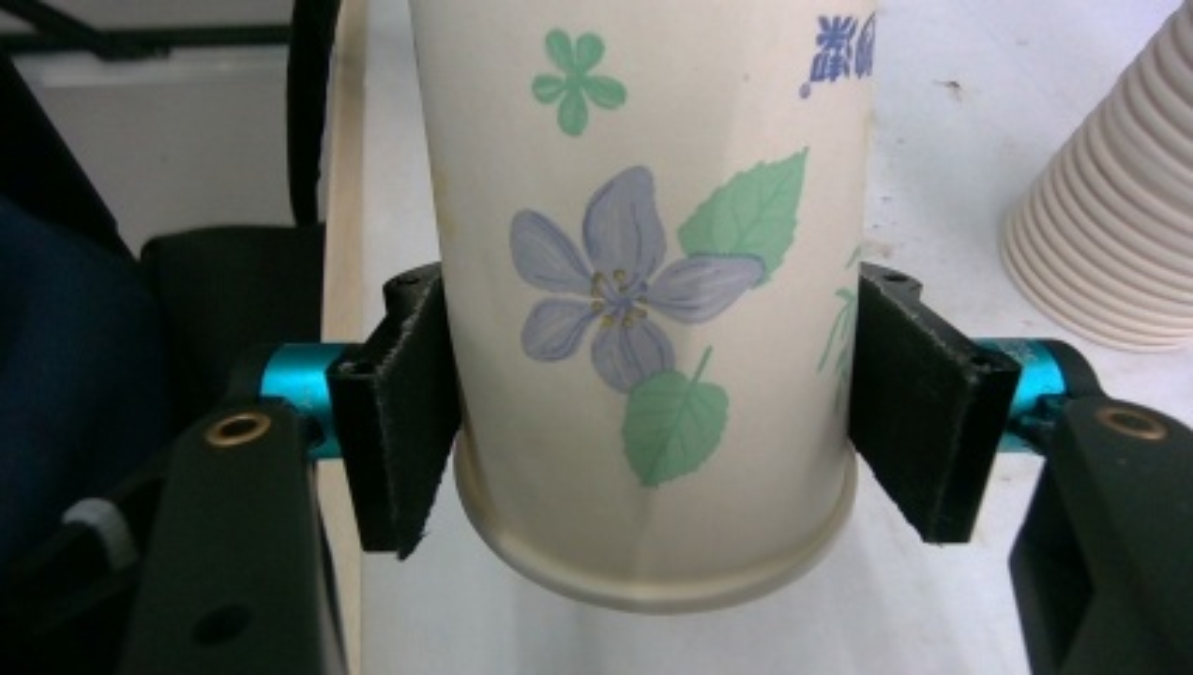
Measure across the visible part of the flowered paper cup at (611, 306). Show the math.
Real span ≈ 5.6 cm
Opposite edges: (451, 306), (853, 306)
Span in the image = 853 − 451 = 402 px
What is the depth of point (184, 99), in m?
1.183
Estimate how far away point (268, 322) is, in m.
0.317
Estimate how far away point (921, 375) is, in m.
0.084
